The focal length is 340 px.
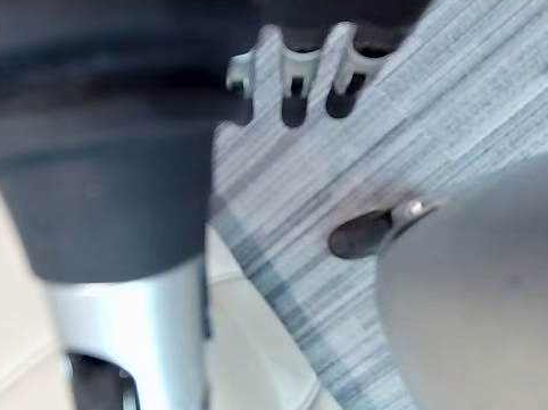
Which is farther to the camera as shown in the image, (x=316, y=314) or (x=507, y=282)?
(x=316, y=314)

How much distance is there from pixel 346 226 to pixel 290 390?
24.8 cm

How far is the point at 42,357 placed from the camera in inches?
9.71

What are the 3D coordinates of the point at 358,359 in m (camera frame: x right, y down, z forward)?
(0.123, 0.227, 0.520)

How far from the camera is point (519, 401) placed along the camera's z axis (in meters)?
0.127

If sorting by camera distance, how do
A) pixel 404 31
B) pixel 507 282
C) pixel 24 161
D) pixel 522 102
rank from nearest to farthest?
1. pixel 24 161
2. pixel 404 31
3. pixel 507 282
4. pixel 522 102

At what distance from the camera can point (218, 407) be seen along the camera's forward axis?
28.2cm

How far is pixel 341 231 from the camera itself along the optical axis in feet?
1.779

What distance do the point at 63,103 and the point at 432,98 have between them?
0.588 m

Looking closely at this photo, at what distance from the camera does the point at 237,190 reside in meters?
0.596

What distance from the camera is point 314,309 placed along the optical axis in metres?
0.541

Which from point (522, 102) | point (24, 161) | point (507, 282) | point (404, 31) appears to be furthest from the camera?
point (522, 102)

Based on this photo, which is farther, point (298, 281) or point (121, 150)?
point (298, 281)

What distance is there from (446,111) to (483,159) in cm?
8.7

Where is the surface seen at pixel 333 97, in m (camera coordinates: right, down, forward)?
(0.033, -0.060, 0.195)

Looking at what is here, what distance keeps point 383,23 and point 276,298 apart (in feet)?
1.723

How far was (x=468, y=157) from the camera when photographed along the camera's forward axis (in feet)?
1.708

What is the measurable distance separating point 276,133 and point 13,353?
0.468 meters

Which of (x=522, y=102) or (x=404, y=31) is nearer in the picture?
(x=404, y=31)

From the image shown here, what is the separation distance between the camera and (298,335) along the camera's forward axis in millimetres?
543

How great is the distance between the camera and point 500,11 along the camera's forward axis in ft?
1.759

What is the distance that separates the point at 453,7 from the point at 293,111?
0.513m

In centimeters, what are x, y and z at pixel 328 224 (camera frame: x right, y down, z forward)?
(8.4, 3.0, 55.2)
